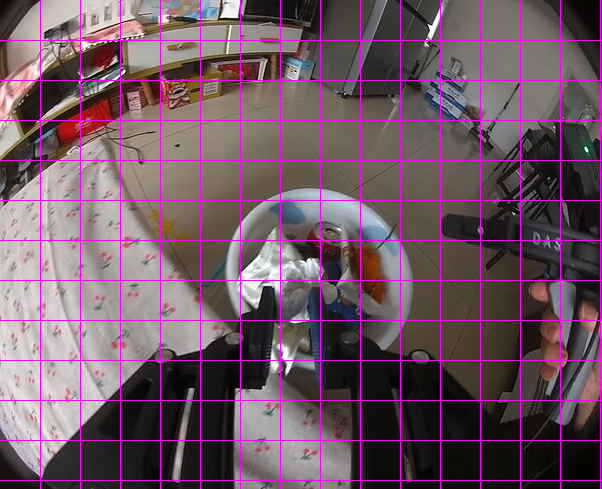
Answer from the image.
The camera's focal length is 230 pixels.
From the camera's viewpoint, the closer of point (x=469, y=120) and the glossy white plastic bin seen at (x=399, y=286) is the glossy white plastic bin seen at (x=399, y=286).
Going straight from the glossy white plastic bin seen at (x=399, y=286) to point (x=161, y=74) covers 1170 millimeters.
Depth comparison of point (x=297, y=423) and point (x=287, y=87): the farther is point (x=287, y=87).
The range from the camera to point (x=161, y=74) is 729 millimeters.
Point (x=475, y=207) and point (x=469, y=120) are 2013 millimeters apart.
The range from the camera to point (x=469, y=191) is 1027 millimeters.
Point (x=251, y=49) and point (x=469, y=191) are 1419 millimeters apart.
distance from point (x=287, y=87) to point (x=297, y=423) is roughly 1432 millimeters
